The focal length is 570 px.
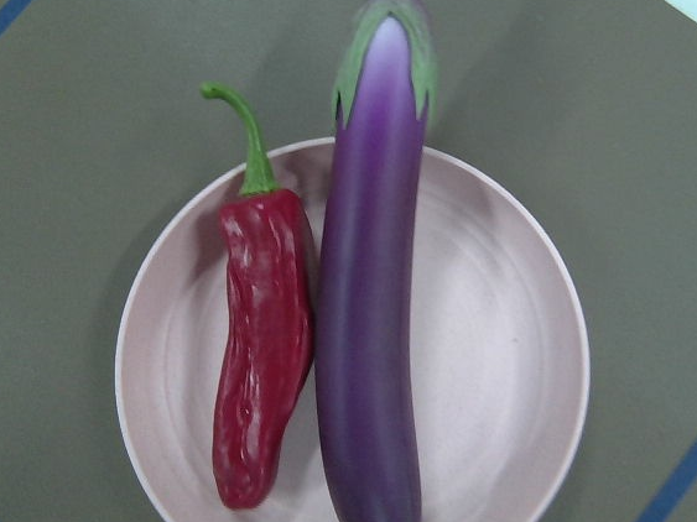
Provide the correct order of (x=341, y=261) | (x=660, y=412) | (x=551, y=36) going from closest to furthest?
(x=341, y=261), (x=660, y=412), (x=551, y=36)

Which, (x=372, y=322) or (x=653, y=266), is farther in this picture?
(x=653, y=266)

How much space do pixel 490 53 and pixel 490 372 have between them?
0.502 feet

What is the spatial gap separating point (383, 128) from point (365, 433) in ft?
0.384

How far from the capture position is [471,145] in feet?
0.895

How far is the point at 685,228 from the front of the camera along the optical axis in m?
0.261

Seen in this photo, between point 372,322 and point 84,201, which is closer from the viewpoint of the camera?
point 372,322

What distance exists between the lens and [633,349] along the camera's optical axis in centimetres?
25.8

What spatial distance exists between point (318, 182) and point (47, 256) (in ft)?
0.455

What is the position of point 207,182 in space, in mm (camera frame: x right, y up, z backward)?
(-68, 38, -281)

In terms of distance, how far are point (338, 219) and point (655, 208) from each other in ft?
0.504

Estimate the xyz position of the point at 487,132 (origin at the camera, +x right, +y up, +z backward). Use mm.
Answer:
(67, 62, -273)

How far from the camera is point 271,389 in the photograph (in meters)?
0.235

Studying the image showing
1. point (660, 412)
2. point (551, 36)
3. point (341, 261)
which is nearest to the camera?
point (341, 261)

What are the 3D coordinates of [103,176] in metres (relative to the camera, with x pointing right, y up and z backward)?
(-0.120, 0.042, -0.285)

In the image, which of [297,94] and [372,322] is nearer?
[372,322]

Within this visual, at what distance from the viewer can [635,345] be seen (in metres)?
0.258

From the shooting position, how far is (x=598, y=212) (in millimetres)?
265

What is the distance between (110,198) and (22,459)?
12.9 centimetres

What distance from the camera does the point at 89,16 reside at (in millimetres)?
295

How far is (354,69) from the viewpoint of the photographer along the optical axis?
0.721ft

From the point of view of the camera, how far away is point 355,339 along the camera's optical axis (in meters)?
0.219

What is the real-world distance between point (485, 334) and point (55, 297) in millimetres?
205
